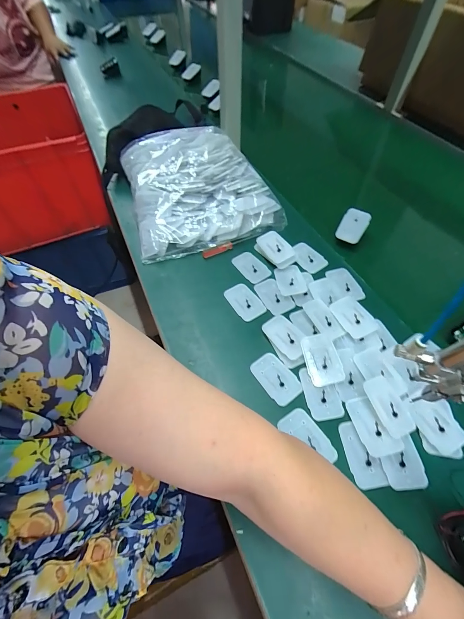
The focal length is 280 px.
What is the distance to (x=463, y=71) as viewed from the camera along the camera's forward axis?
723mm

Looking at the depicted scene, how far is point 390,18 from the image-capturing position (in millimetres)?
798

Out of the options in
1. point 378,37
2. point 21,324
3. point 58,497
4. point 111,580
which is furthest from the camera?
point 378,37

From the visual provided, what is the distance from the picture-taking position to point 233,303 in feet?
1.48

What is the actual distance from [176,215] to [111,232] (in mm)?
733

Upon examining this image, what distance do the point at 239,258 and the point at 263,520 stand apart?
15.35 inches

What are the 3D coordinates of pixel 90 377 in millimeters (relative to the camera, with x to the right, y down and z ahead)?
(-84, 40, 166)

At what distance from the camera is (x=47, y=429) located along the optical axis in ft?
0.51

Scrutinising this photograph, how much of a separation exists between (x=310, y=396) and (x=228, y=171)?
466 mm

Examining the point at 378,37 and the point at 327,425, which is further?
the point at 378,37

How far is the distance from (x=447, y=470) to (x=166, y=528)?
13.05 inches

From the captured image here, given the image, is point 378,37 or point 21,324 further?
point 378,37

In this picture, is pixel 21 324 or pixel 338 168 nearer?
pixel 21 324

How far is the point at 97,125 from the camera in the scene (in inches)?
32.16

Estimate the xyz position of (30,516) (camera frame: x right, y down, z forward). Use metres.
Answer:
(-0.110, 0.113, 0.152)

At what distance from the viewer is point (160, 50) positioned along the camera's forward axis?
1.21 meters

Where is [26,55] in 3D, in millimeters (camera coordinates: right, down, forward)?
(-865, -1071, 1174)

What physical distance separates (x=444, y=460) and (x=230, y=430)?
11.55 inches

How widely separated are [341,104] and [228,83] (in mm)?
541

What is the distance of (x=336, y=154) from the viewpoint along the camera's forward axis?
4.852 feet

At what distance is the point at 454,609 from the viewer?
0.21m

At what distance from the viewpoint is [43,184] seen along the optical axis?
0.95 meters

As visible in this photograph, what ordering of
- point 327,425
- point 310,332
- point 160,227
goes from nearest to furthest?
point 327,425
point 310,332
point 160,227
